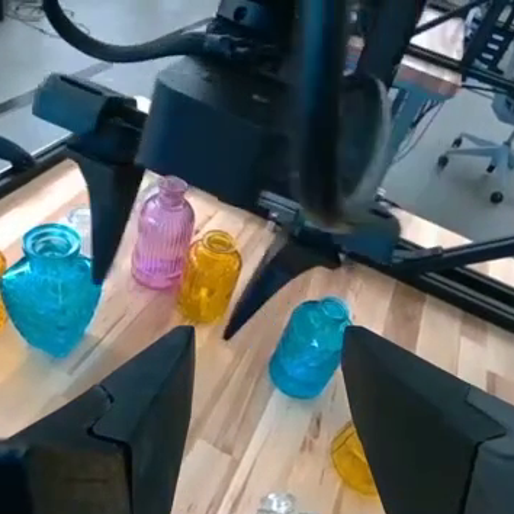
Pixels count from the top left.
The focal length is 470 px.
I need the distance from the fingertips to the tall pink ribbed vase. I'd put it at 40.1 cm.
